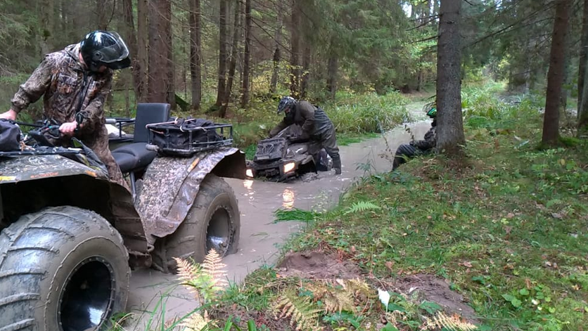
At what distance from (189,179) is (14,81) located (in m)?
5.84

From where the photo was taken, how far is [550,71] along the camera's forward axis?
31.5ft

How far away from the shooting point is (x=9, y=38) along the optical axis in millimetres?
9404

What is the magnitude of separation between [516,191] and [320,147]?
14.3 feet

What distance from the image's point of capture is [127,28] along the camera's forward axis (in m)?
13.8

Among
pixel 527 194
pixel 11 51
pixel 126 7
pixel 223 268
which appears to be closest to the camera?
pixel 223 268

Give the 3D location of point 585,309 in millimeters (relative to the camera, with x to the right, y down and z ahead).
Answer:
(2122, 1050, 3385)

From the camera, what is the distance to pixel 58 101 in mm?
3799

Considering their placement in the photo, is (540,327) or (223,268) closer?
(540,327)

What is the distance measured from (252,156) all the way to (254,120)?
384cm

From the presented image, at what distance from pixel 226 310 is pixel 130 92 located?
17.4 m

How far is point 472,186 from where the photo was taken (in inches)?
270

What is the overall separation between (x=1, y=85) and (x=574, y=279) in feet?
31.0

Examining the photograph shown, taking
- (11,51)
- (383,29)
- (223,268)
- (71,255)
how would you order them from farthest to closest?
(383,29) > (11,51) > (223,268) > (71,255)

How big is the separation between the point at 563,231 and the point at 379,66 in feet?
58.4

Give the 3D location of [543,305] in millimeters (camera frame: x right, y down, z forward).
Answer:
(1830, 1032, 3397)

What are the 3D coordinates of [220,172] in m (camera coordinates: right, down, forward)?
(-0.89, 0.09, 5.37)

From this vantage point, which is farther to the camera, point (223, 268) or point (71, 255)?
point (223, 268)

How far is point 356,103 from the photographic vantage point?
73.1 ft

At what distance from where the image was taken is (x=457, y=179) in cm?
727

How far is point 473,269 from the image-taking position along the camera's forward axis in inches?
155

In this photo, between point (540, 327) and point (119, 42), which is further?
point (119, 42)

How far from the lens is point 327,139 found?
393 inches
